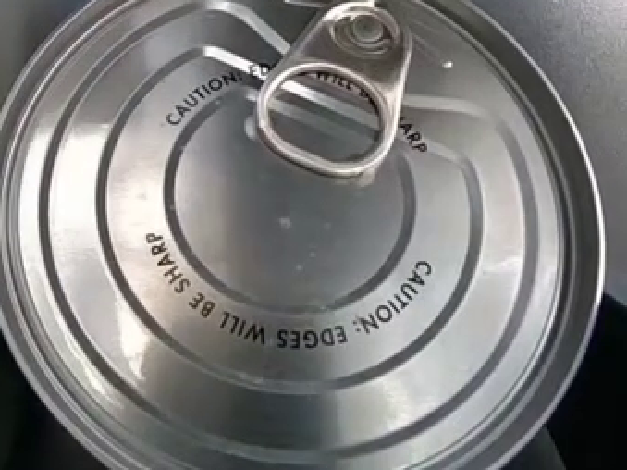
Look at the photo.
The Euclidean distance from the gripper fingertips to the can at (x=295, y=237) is 3.0 cm.
